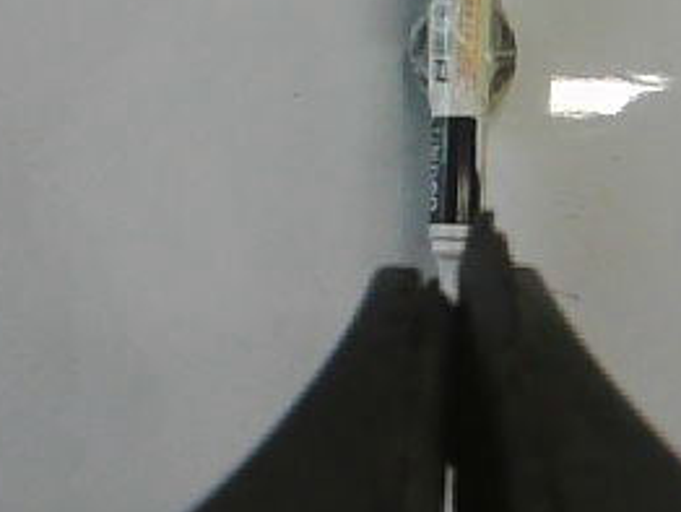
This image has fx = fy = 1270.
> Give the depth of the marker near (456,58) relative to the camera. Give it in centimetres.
33.6
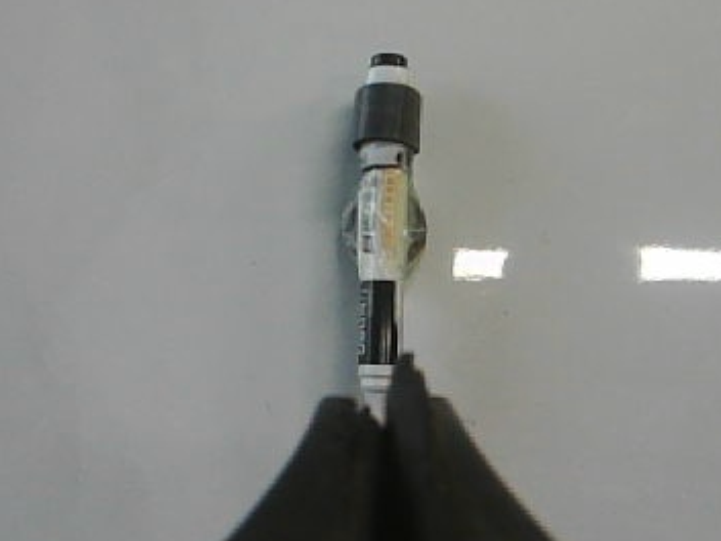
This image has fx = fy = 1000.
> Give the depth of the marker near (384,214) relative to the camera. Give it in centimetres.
34.2
